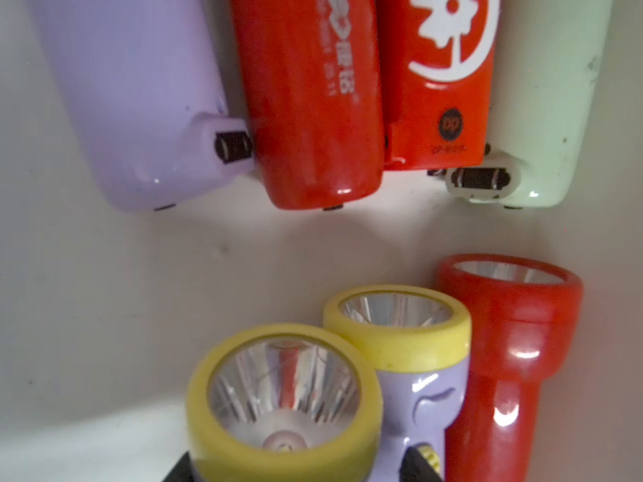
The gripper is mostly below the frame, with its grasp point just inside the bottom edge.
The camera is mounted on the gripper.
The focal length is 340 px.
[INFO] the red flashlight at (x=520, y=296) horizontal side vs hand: Right.
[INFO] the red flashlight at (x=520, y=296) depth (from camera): 10 cm.
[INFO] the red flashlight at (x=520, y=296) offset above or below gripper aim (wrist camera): Up 3 cm.
